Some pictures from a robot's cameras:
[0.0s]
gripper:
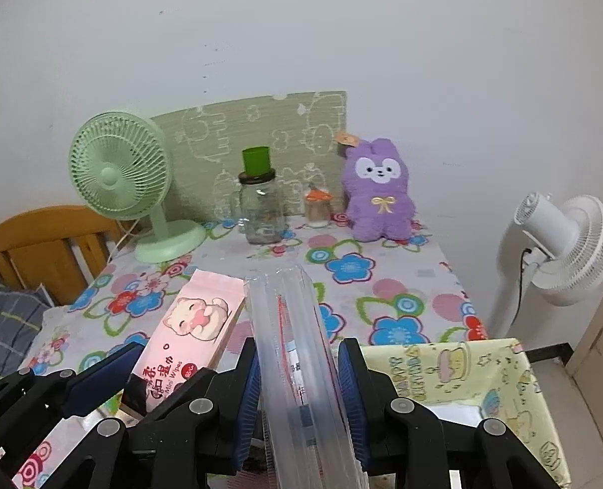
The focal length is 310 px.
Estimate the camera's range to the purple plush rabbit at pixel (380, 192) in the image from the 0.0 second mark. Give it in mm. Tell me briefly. Approximately 573 millimetres.
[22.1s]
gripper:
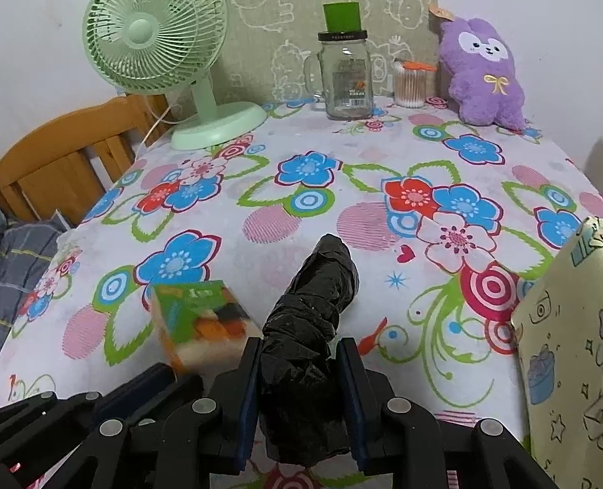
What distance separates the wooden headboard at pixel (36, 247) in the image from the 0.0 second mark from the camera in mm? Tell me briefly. Estimated at 772 millimetres.
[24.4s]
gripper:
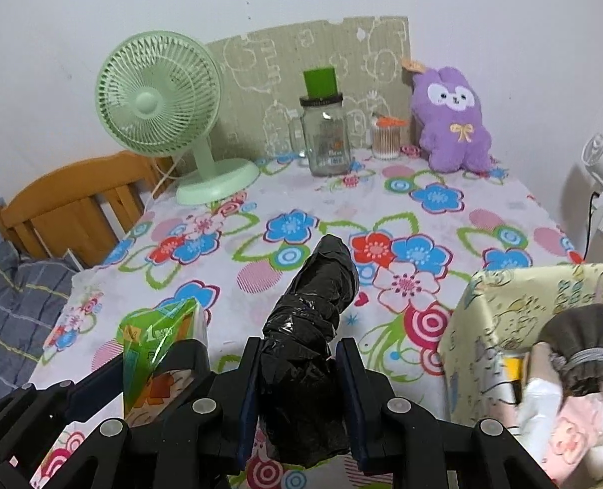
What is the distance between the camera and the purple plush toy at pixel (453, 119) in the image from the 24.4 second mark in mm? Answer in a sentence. It's 456 millimetres away.
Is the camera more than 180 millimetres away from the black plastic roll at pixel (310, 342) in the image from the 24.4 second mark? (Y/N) N.
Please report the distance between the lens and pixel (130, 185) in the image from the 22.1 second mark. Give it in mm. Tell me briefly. 408 millimetres.
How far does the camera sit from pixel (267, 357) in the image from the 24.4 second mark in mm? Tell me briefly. Close to 100 millimetres.
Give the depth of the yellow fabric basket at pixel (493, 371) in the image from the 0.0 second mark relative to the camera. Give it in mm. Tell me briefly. About 233 millimetres.
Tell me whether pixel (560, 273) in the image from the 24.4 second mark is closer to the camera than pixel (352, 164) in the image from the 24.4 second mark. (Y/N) Y.
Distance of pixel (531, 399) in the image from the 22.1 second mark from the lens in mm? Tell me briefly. 115 millimetres, roughly.
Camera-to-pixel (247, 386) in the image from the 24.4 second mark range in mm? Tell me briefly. Depth: 85 millimetres.
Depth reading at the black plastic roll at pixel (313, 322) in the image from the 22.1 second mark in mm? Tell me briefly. Depth: 112 millimetres.
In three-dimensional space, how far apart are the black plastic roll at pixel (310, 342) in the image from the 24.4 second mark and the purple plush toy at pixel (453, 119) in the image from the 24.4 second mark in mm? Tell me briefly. Roughly 502 millimetres in a straight line.
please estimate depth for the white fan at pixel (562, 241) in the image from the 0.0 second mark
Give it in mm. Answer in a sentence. The camera is 516 millimetres from the white fan at pixel (562, 241) in the image from the 0.0 second mark.
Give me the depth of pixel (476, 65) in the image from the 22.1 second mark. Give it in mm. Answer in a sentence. It's about 366 millimetres away.
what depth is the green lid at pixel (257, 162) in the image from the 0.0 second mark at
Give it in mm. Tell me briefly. Estimated at 552 millimetres.
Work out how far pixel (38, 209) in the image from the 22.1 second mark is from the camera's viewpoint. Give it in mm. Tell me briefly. Around 785 millimetres.
